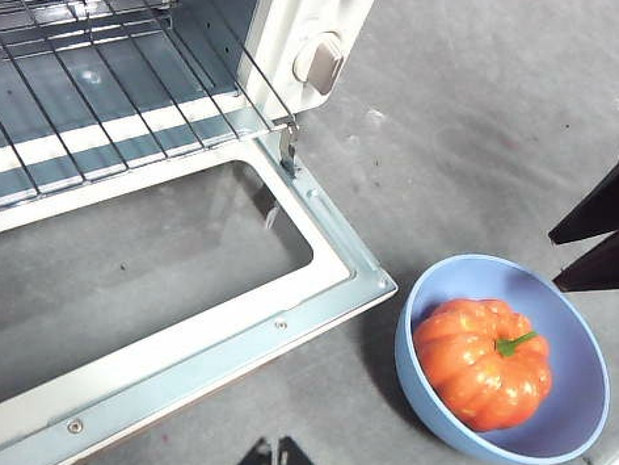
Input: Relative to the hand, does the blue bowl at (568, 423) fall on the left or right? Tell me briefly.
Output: Confirmed: right.
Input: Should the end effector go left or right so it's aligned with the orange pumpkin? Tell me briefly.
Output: Right!
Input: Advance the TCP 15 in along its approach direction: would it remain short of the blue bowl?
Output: No.
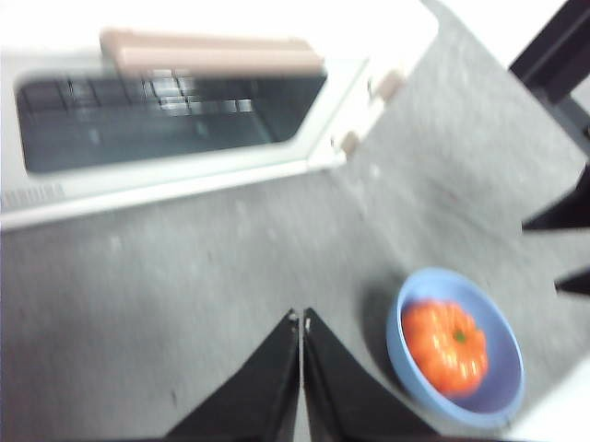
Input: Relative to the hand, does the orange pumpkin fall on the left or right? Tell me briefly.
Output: Confirmed: right.
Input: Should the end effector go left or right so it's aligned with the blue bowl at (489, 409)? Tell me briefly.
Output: Right!
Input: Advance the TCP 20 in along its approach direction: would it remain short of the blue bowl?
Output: No.
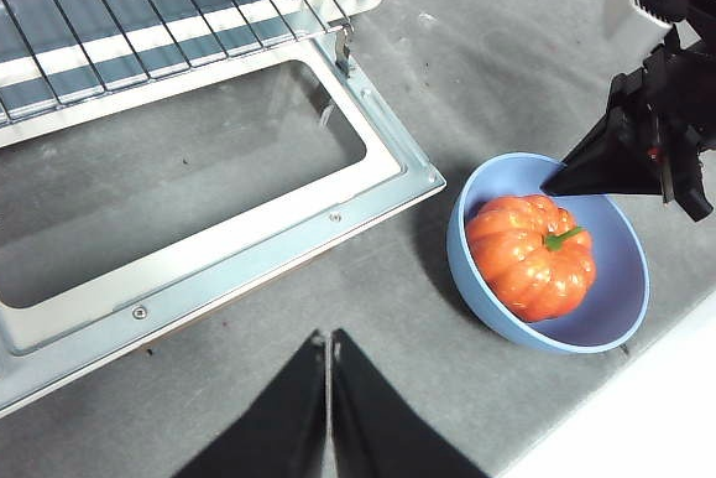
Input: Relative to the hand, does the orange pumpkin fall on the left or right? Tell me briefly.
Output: Confirmed: right.
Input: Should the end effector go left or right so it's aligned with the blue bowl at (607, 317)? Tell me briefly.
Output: Right!
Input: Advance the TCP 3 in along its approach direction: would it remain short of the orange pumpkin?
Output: Yes.
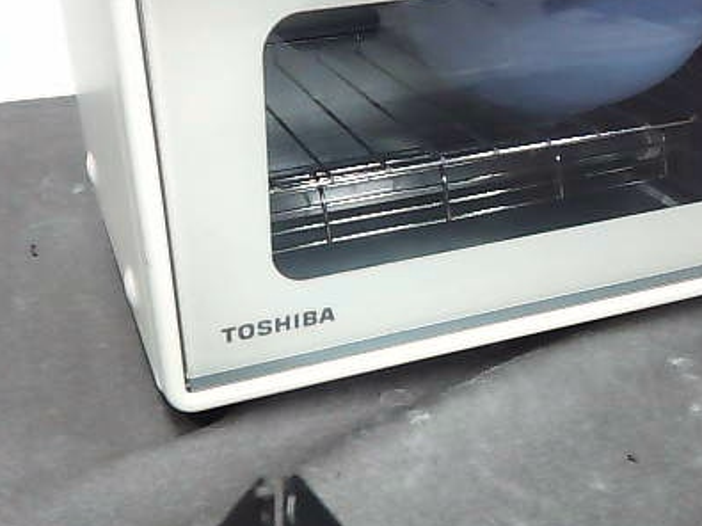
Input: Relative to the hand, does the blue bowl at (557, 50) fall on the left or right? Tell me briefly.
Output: Confirmed: right.
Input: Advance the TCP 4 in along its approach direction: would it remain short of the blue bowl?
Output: Yes.
